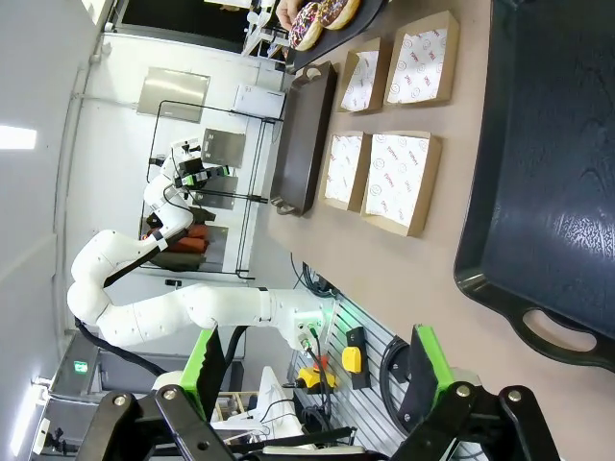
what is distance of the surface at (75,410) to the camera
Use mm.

2609 mm.

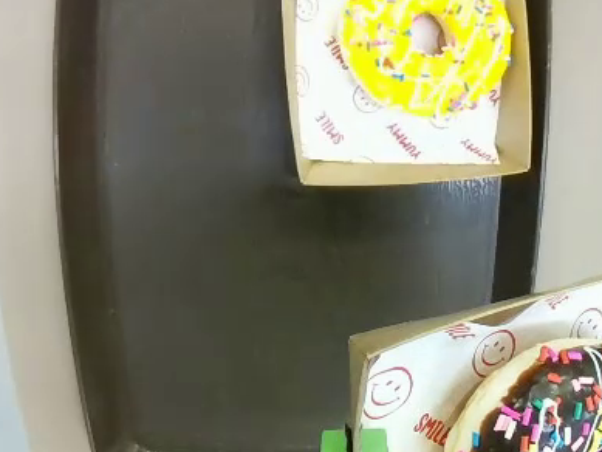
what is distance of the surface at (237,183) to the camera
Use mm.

335 mm.

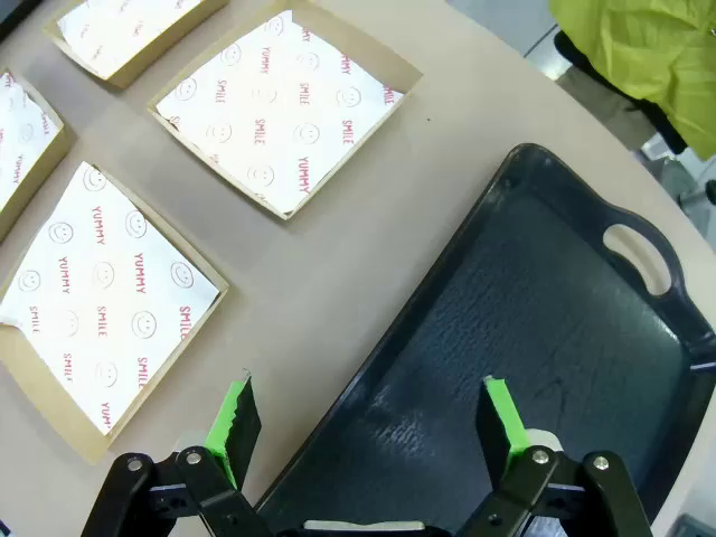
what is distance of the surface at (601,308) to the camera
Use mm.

275 mm.

